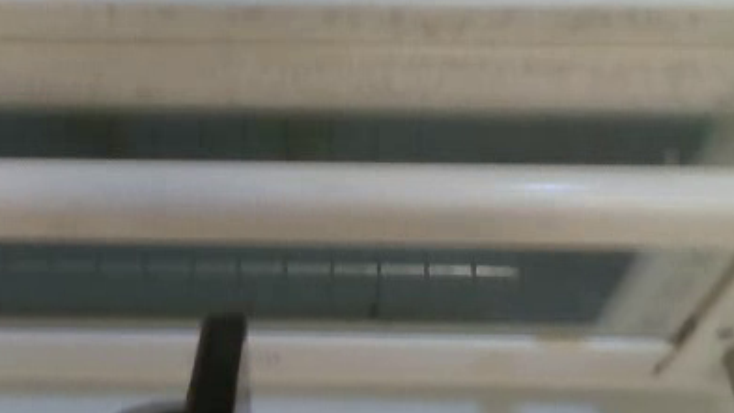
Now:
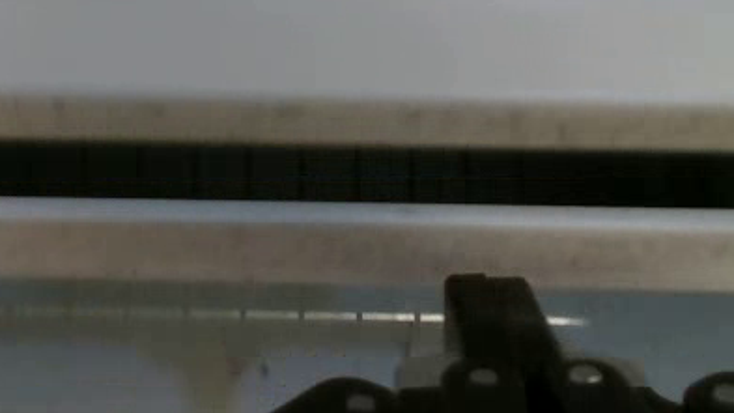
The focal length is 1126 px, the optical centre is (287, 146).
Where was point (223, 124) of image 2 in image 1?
[209, 23]
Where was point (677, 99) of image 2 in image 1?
[491, 3]
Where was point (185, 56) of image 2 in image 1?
out of view
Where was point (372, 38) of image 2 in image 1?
out of view
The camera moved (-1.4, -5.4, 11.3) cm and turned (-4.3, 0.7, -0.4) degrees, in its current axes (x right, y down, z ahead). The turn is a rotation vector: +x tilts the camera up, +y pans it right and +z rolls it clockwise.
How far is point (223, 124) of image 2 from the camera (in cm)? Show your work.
In image 1: (209, 23)
Lens distortion: small
With the camera's turn undone = (209, 23) rotated by (4.3, -0.7, 0.4) degrees = (195, -64)
Shift in y = -64 - 124 = -188 px
Pixels from centre = -64 - 146 = -210 px
Depth = (focal length × move down - pixels from centre × move ahead) / shift = (1126 × (-5.4) - (-210) × 11.3) / (-188) = (-6080.4 - (-2373)) / (-188) = -3707.4 / (-188) = 19.7 cm
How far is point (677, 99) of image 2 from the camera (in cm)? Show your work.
In image 1: (491, 3)
Lens distortion: small
With the camera's turn undone = (491, 3) rotated by (4.3, -0.7, 0.4) degrees = (481, -82)
Shift in x = 481 - 677 = -196 px
Pixels from centre = 481 - 287 = 194 px
Depth = (focal length × move right - pixels from centre × move ahead) / shift = (1126 × (-1.4) - 194 × 11.3) / (-196) = (-1576.4 - 2192.2) / (-196) = -3768.6 / (-196) = 19.2 cm
